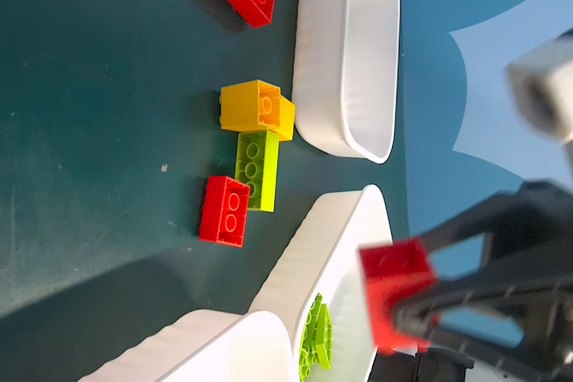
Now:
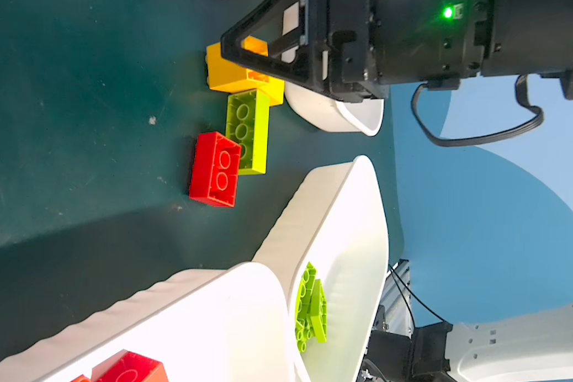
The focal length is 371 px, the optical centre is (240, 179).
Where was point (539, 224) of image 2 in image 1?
hidden
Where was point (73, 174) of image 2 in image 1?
[88, 230]
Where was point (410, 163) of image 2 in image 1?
[421, 175]
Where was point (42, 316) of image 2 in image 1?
[59, 367]
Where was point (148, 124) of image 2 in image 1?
[160, 172]
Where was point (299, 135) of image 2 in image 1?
[307, 160]
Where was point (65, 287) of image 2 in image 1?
[81, 338]
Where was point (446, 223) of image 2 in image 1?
hidden
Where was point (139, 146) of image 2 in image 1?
[151, 194]
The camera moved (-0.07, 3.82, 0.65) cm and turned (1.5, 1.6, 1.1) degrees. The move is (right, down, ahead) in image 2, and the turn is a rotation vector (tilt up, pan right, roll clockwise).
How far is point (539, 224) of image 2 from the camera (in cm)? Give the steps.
Match in image 1: hidden, so can't triangulate
Depth ≈ 67.0 cm
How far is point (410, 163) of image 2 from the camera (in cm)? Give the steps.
Match in image 1: (421, 175)
Lens distortion: small
With the camera's turn undone = (421, 175) rotated by (-1.5, -1.6, -1.1) degrees = (408, 181)
Disparity in y = 181 - 163 = 18 px
Pixels from centre = 181 - 179 = 2 px
Depth = (focal length × move down - pixels from centre × move ahead) / disparity = (371 × 3.82 - 2 × 0.65) / 18 = (1417.22 - 1.3) / 18 = 1415.92 / 18 = 78.7 cm
